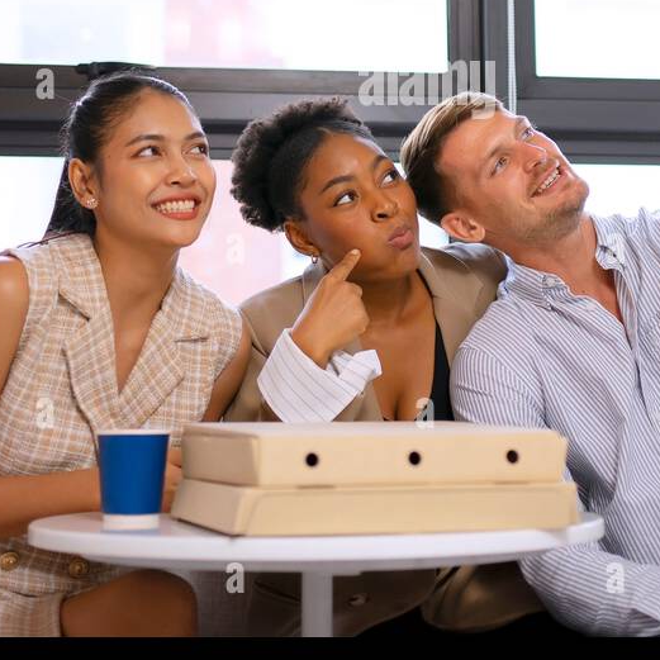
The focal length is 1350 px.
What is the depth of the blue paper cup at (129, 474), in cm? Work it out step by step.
Edges: (133, 430), (133, 530)
True span: about 10.1 cm
Span in the image = 530 - 430 = 100 px
Distance = focal length * true span / span in the image = 1350 * 10.1 / 100 = 136.3 cm
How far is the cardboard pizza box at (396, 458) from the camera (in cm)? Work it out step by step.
Edges: (180, 454), (567, 454)
True span: about 37.4 cm
Span in the image = 567 - 180 = 387 px
Distance = focal length * true span / span in the image = 1350 * 37.4 / 387 = 130.5 cm
